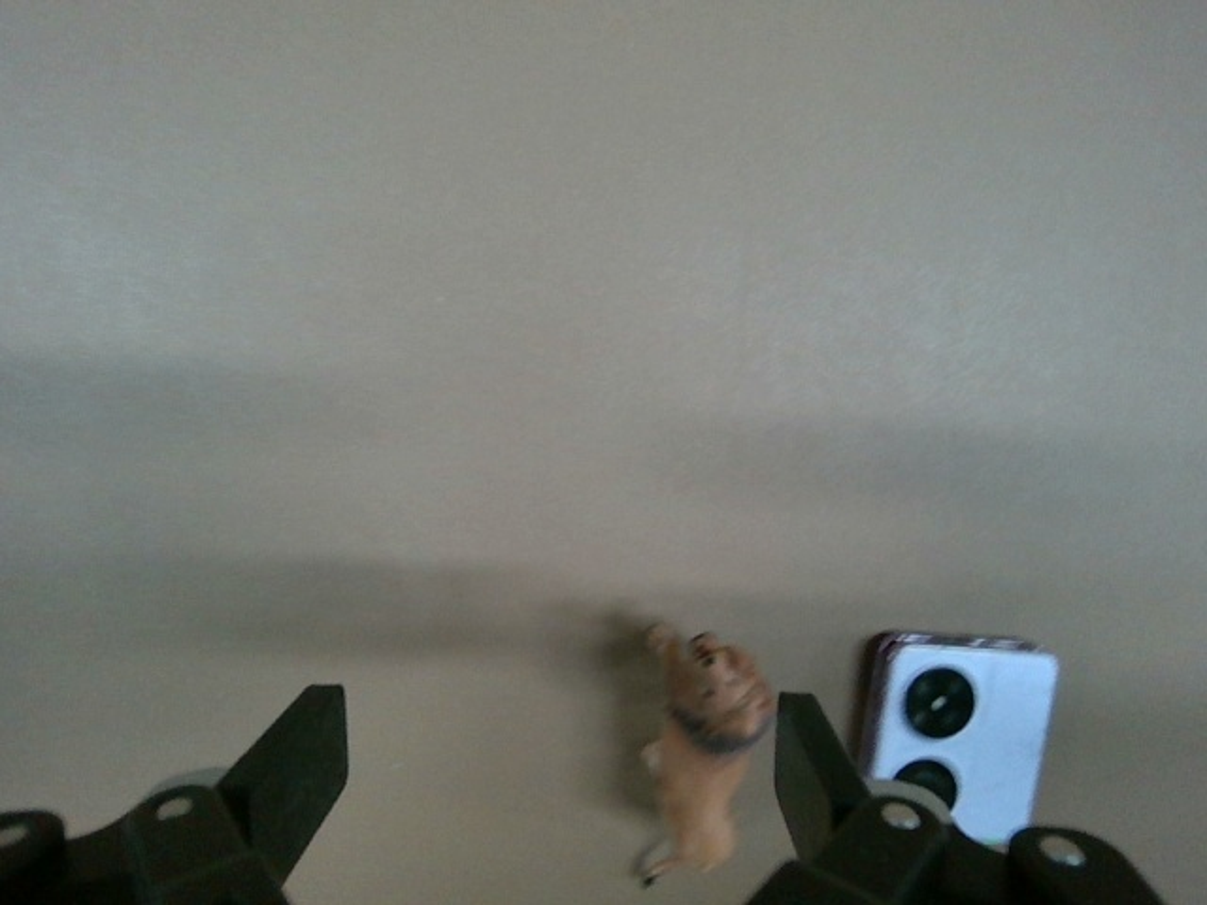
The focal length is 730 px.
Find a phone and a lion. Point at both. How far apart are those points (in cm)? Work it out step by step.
Phone: at (953, 728), depth: about 29.0 cm
Lion: at (706, 764), depth: about 24.4 cm
Offset in the image plane: about 10.5 cm
Depth offset = 29.0 - 24.4 = 4.6 cm
Straight-line distance = sqrt(offset in the image plane^2 + depth offset^2) = sqrt(10.5^2 + 4.6^2) = 11.5 cm
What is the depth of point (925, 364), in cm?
28.8
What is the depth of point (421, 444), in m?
0.273
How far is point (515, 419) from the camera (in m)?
0.275
